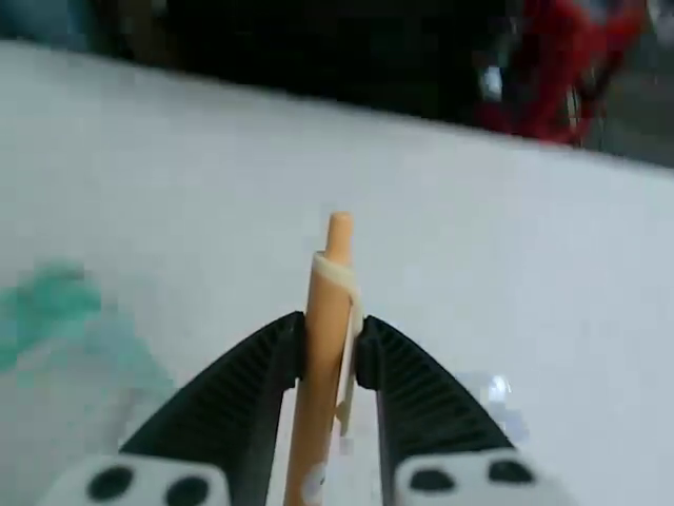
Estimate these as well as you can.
What's the z-distance of the surface at (308,377) from the camera?
13.8 cm

What's the z-distance of the surface at (53,201) from the camera?
36.7 cm

What's the z-distance of the surface at (454,159) from the camera?
40.2 cm

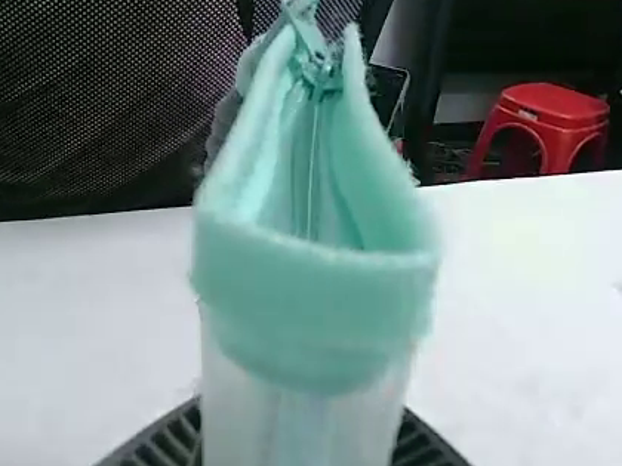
What's the z-distance of the surface at (101,395) from the camera?
28.8 cm

What's the z-distance of the surface at (544,354) from the camera?
33.8 cm

What's the z-distance of the surface at (11,391) from the camera?
28.1 cm

